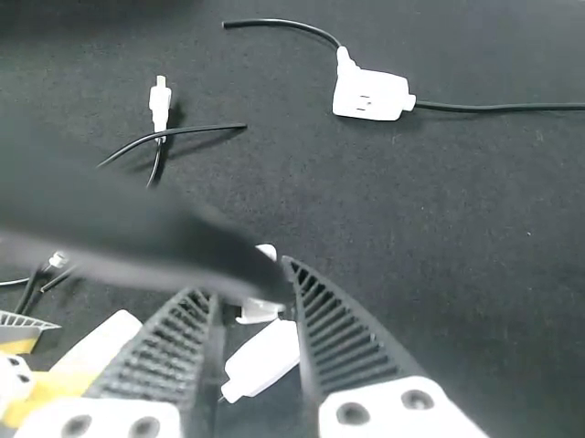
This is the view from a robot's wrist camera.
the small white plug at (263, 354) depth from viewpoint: 20.0 centimeters.
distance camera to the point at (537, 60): 32.2 centimeters.
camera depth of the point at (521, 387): 21.2 centimeters.
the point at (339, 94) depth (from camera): 29.4 centimeters.
